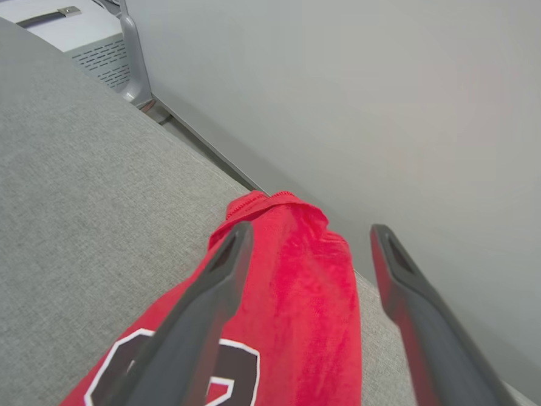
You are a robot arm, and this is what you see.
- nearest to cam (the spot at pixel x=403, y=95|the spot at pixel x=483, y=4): The spot at pixel x=483, y=4
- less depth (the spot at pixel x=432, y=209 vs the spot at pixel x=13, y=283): The spot at pixel x=13, y=283
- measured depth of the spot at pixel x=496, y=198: 27.1 centimeters
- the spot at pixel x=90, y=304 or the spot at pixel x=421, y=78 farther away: The spot at pixel x=421, y=78
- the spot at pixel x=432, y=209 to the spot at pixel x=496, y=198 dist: 6.9 centimeters
